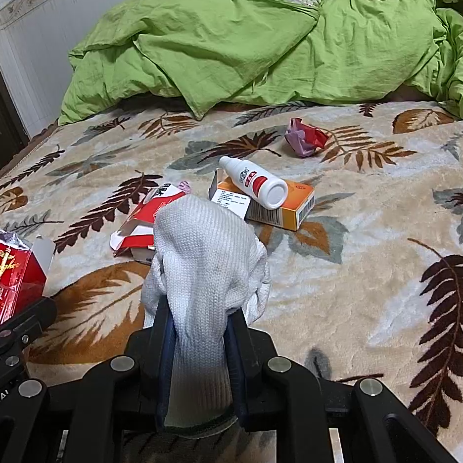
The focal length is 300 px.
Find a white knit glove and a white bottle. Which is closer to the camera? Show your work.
White knit glove: pixel (207, 270), depth ≈ 10.4 cm
White bottle: pixel (254, 181), depth ≈ 27.1 cm
Comparison: 10.4 < 27.1
Answer: white knit glove
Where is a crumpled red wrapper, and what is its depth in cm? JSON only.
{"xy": [305, 136], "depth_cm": 35.3}
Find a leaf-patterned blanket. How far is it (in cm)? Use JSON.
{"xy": [424, 230], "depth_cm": 22.7}
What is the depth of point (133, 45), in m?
0.579
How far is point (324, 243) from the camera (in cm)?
25.6
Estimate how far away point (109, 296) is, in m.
0.259
